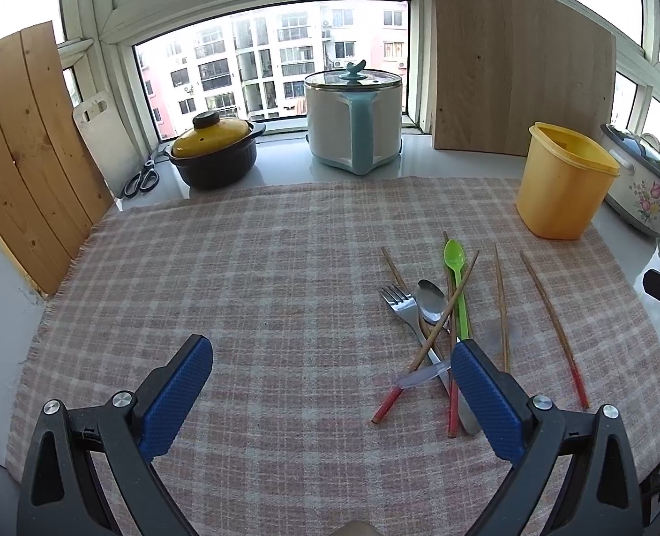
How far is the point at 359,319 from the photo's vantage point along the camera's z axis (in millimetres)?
280

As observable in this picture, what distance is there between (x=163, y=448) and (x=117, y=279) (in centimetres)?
36.9

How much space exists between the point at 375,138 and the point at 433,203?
13.4 cm

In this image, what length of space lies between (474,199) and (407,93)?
336 millimetres

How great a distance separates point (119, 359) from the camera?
0.823ft

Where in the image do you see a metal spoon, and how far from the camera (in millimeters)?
[431, 297], 282 millimeters

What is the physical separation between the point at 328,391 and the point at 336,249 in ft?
0.560

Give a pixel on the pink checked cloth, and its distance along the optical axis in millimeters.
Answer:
(258, 290), 310 millimeters

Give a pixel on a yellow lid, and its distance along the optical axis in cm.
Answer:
[211, 138], 40.4 cm

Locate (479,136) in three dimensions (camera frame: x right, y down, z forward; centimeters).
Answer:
(31.2, -27.0, 49.6)

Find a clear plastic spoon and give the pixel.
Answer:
(424, 375)

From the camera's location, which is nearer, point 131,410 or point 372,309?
point 131,410

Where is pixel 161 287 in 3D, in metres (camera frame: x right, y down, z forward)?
(-0.211, 0.026, 0.319)

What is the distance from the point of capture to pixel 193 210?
421 millimetres

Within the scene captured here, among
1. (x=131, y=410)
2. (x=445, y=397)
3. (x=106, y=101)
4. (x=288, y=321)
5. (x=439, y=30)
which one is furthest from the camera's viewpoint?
(x=106, y=101)

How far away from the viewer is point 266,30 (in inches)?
17.45

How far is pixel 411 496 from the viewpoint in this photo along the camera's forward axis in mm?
165

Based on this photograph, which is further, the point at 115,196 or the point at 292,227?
the point at 115,196

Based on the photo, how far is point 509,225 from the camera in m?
0.358

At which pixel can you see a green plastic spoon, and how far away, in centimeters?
(455, 266), 30.1 centimeters

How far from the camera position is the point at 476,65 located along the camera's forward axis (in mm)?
400

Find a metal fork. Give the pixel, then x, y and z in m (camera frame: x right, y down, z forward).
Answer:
(398, 304), at (0.066, 0.035, 0.271)

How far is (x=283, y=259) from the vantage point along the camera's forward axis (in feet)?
1.113
